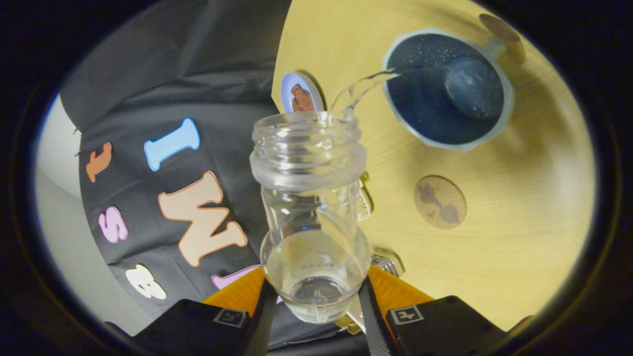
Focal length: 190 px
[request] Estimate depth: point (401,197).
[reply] Point (401,197) sits about 29.9cm away.
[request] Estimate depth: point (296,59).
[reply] Point (296,59) sits about 42.5cm away.
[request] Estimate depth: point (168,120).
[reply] Point (168,120) sits about 63.1cm away.
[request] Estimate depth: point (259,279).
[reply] Point (259,279) sits about 10.7cm away.
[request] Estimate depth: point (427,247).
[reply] Point (427,247) sits about 26.8cm away.
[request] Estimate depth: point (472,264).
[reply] Point (472,264) sits about 18.3cm away.
